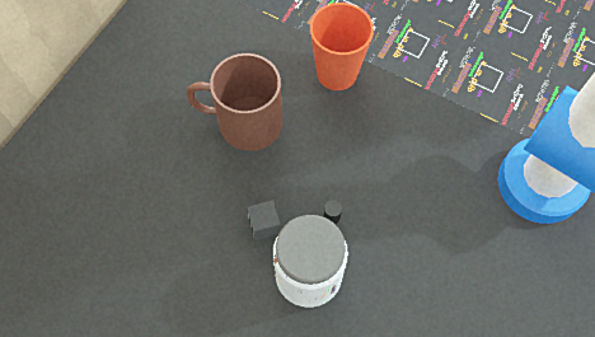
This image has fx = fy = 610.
**Quick one: depth of the mug at (244, 92)? Measure in mm.**
849 millimetres.

**Which sits further from the lens, the jar at (309, 260) or the cube at (263, 220)?**
The cube.

**What distance is the cup at (340, 36) from the camera at? Measure in mm.**
854 millimetres.

**Please report the distance between the lens and the spot at (272, 6). Measure in mm.**
2106 millimetres.

**Is the spot at (537, 200) less than 1400 millimetres away from where the picture was taken? (yes/no)**
Yes.

**The spot at (322, 80) vs the spot at (290, 232): is the first one farther from the camera? (yes/no)**
Yes.

